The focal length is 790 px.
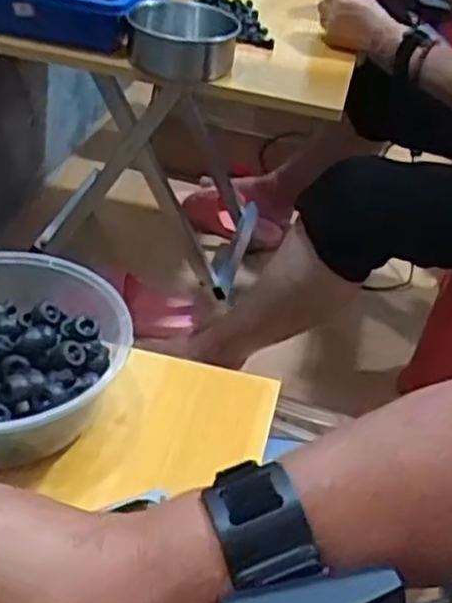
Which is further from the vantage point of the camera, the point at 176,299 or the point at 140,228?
the point at 140,228

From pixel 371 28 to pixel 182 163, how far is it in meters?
0.744

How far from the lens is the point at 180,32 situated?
856 mm

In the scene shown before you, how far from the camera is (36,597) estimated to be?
11.88 inches

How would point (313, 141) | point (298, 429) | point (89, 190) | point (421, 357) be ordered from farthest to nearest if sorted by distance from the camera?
point (313, 141) > point (89, 190) > point (421, 357) > point (298, 429)

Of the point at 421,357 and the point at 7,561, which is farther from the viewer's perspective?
the point at 421,357

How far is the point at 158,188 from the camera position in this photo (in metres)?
1.239

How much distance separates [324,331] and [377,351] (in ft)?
0.485

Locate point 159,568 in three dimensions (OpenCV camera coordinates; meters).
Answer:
(-0.026, 0.103, 0.315)

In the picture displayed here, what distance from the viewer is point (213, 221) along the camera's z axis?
4.966ft

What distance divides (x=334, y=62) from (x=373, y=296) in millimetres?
523

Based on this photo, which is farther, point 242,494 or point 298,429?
point 298,429

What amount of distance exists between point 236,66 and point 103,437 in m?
0.620

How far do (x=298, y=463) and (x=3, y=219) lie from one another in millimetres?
1178

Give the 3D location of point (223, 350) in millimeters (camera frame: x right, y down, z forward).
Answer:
(-3, 70, 1139)

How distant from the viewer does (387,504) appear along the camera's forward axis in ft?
1.061

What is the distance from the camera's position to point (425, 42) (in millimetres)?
961

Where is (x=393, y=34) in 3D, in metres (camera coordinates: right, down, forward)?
(0.214, -0.341, 0.983)

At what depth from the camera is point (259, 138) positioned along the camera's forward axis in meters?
1.585

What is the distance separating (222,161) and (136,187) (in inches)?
7.95

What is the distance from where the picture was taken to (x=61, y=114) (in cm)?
155.0

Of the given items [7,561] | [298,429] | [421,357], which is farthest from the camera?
[421,357]

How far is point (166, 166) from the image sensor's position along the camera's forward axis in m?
1.670
